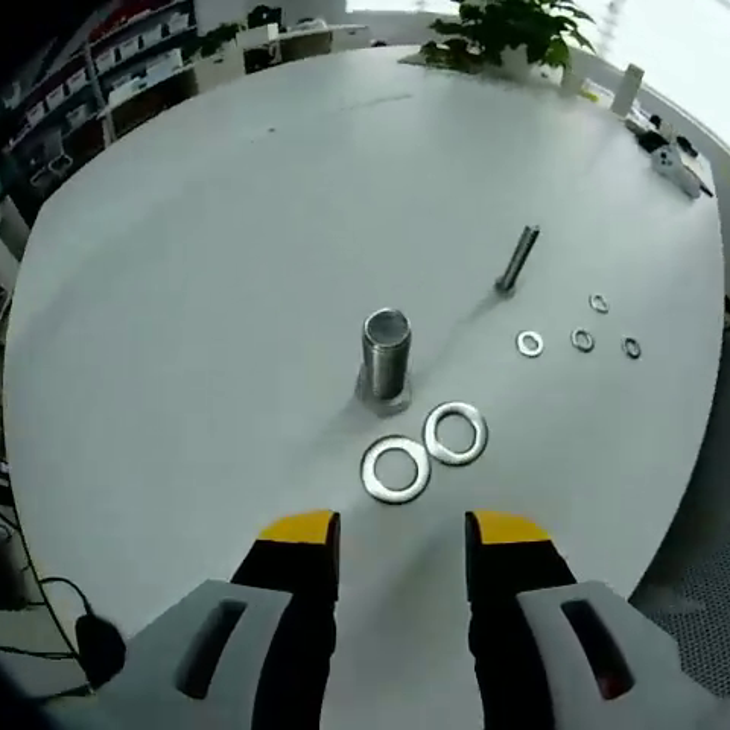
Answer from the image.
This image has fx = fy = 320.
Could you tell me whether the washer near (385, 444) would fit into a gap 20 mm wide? no
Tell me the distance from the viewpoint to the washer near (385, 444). about 168 mm
